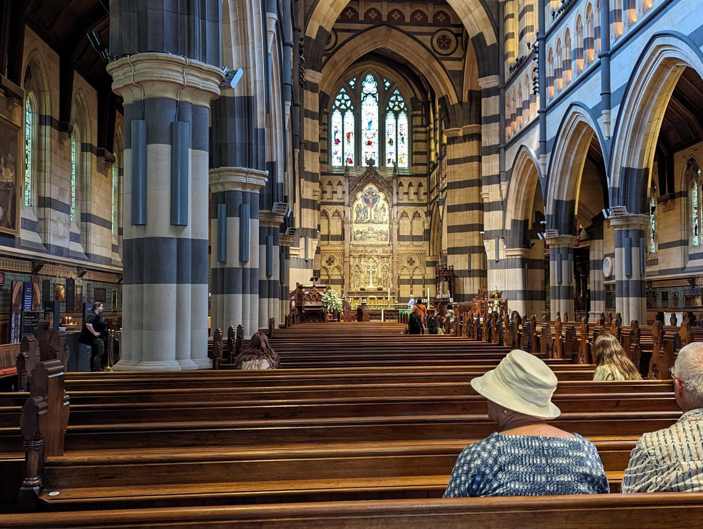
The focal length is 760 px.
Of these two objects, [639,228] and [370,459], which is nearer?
[370,459]

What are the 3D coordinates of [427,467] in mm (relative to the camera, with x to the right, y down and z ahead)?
(367, 969, 3625)

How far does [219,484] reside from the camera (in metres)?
3.50

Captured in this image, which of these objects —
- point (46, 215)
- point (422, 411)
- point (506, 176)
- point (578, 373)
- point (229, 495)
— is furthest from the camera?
point (506, 176)

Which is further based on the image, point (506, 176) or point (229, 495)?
point (506, 176)

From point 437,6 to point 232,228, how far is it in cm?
2457

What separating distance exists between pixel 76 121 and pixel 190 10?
40.9ft

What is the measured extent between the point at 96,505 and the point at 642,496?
219 centimetres

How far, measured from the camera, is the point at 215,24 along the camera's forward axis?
869 cm

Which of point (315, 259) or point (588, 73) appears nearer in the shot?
point (588, 73)

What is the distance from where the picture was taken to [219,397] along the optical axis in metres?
5.28

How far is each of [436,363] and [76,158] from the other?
14323 millimetres

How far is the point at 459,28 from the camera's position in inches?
1337

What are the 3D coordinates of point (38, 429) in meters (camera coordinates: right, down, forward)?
(-1.35, 0.71, 3.41)

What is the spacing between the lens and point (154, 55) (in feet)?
25.6

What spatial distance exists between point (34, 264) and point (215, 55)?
8913 mm

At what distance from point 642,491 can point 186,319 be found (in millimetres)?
6022

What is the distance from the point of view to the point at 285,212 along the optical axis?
59.1 feet

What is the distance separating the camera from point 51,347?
5.66m

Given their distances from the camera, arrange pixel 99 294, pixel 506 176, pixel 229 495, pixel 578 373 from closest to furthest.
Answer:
pixel 229 495
pixel 578 373
pixel 99 294
pixel 506 176

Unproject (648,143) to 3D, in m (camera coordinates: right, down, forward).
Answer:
(6.94, -2.83, 17.35)

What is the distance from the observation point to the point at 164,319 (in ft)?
26.1

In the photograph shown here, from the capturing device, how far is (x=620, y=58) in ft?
57.7
